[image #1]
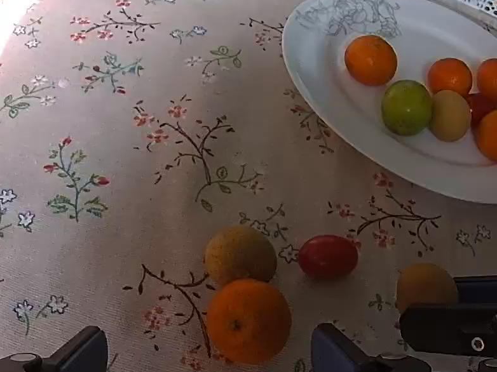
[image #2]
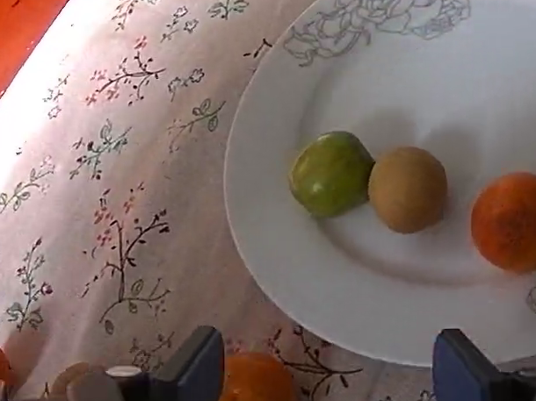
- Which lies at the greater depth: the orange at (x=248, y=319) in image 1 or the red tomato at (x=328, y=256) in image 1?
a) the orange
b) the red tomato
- b
